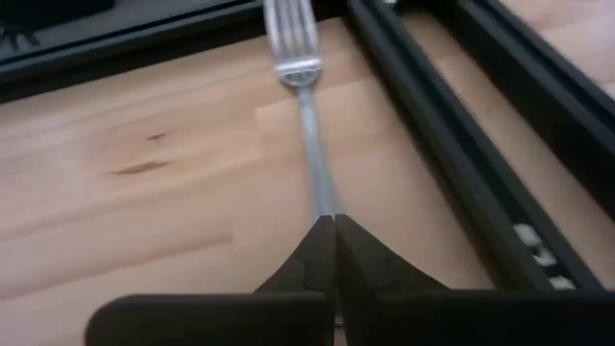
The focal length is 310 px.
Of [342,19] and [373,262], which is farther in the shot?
[342,19]

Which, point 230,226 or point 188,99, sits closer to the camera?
point 230,226

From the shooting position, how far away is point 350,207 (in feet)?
0.446

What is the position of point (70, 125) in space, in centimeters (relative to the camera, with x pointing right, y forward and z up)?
(-14.3, 18.9, 3.1)

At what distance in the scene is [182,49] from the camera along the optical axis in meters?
0.209

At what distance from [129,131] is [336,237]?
0.498 feet

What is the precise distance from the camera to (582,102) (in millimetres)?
132

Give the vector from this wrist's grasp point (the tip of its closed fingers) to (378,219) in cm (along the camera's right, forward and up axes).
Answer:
(2.0, 2.2, 0.0)

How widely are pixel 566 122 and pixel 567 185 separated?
0.086 feet

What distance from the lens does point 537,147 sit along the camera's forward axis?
133 mm

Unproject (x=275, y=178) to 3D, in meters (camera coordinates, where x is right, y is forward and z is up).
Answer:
(-0.014, 0.150, -0.001)

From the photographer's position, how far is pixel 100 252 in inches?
5.56

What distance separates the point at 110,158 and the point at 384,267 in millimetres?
164

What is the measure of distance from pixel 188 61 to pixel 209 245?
5.26 inches

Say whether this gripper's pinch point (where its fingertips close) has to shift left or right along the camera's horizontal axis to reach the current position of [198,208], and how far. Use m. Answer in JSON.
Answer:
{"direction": "left", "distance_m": 0.061}

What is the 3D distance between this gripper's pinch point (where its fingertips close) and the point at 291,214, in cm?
3.3

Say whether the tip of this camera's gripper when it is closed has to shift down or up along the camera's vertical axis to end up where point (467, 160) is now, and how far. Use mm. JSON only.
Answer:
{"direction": "up", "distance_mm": 25}

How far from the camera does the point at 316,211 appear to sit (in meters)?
0.135

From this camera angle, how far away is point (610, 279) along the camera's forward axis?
10.4cm

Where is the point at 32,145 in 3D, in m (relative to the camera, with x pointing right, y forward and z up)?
(-0.162, 0.184, 0.018)

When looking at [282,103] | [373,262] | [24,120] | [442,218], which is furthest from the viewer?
[24,120]

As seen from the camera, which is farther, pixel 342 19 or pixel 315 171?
pixel 342 19

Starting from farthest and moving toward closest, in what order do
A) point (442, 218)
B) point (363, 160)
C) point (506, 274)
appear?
point (363, 160) > point (442, 218) > point (506, 274)

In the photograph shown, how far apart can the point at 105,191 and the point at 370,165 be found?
13.5 cm

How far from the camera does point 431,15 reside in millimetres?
189

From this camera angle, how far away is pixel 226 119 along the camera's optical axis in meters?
0.176
